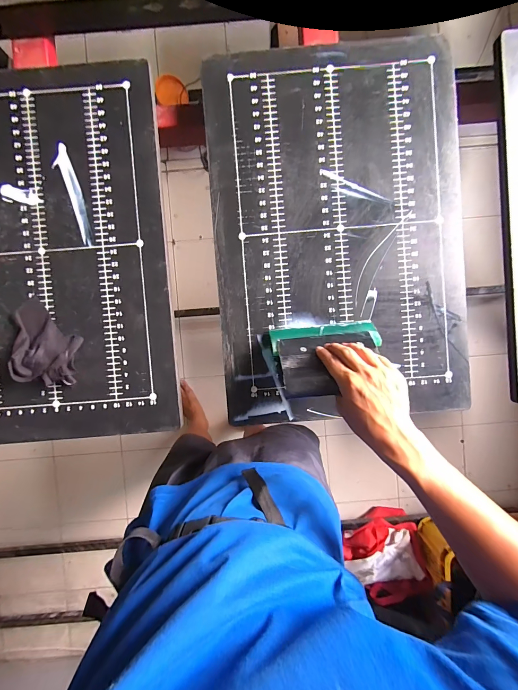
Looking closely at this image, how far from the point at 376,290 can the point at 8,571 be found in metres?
2.117

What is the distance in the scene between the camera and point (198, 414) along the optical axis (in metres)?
1.294

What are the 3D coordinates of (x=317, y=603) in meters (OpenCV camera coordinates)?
(0.060, 0.266, 0.308)

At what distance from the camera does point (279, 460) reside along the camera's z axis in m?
0.556

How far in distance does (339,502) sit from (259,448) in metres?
1.044

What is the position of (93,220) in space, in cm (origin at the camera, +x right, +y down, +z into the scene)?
(-26.6, -20.1, 48.4)

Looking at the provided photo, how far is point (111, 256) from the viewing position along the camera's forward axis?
0.488 m

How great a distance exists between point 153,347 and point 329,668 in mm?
422

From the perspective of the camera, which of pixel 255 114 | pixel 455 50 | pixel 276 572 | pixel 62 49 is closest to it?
pixel 276 572

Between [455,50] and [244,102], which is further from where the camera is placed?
[455,50]

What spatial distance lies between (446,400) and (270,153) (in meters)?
0.494

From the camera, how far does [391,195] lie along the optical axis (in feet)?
1.584

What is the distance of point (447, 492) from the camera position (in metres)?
0.322

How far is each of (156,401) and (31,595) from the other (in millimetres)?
1870

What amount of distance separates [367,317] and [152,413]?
38.5cm

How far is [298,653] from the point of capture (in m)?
0.216

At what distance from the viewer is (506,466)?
1.465m

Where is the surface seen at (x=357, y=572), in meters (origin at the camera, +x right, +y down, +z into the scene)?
(0.407, 0.942, 1.241)

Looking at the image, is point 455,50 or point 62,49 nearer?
point 62,49

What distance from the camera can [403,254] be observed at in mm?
486

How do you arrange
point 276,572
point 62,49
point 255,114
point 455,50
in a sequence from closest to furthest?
point 276,572, point 255,114, point 62,49, point 455,50

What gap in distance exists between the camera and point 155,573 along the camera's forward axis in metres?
0.316
